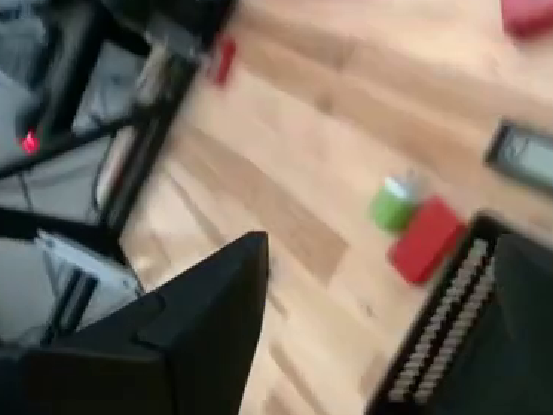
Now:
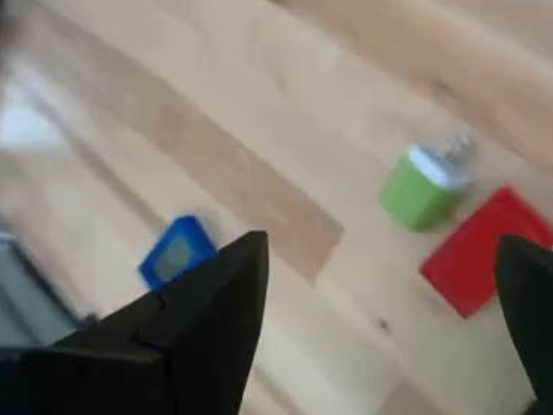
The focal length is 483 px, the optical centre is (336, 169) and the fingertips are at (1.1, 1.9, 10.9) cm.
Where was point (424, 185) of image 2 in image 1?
[392, 199]
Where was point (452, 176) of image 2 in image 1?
[410, 193]
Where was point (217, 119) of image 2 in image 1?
[281, 184]
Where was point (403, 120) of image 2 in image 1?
[388, 169]
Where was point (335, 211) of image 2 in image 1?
[344, 234]
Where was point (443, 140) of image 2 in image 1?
[405, 173]
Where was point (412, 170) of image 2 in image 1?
[386, 190]
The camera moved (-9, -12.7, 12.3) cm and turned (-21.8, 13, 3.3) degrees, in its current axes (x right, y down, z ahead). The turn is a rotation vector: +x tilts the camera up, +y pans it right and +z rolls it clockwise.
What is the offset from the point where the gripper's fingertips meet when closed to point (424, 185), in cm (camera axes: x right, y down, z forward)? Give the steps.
In image 1: (392, 199)
Lens distortion: small
Corrected for the turn = (392, 199) rotated by (21.8, -13, -3.3) degrees = (277, 9)
Parallax in y = 9 - 185 = -176 px
Pixels from centre = 9 - 169 = -160 px
Depth = (focal length · move down - pixels from centre · move ahead) / parallax = (483 · (-12.7) - (-160) · 12.3) / (-176) = (-6134.1 - (-1968)) / (-176) = -4166.1 / (-176) = 23.7 cm
Right of the camera = (x - centre x) · depth / focal length = (424 - 336) · 23.7 / 483 = 4.3 cm
Down from the camera = (y - centre y) · depth / focal length = (185 - 169) · 23.7 / 483 = 0.8 cm
Offset = (right, down, depth) - fingertips = (4.3, 0.8, 23.7) - (1.1, 1.9, 10.9) = (3.2, -1.1, 12.8) cm
Between the fingers? no
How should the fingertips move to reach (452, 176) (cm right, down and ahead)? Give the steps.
In image 1: (410, 193)
Lens distortion: small
Corrected for the turn = (410, 193) rotated by (21.8, -13, -3.3) degrees = (295, 2)
Parallax in y = 2 - 176 = -174 px
Pixels from centre = 2 - 169 = -167 px
Depth = (focal length · move down - pixels from centre · move ahead) / parallax = (483 · (-12.7) - (-167) · 12.3) / (-174) = (-6134.1 - (-2054.1)) / (-174) = -4080 / (-174) = 23.4 cm
Right of the camera = (x - centre x) · depth / focal length = (452 - 336) · 23.4 / 483 = 5.6 cm
Down from the camera = (y - centre y) · depth / focal length = (176 - 169) · 23.4 / 483 = 0.3 cm
Offset = (right, down, depth) - fingertips = (5.6, 0.3, 23.4) - (1.1, 1.9, 10.9) = (4.5, -1.6, 12.5) cm
Between the fingers? no
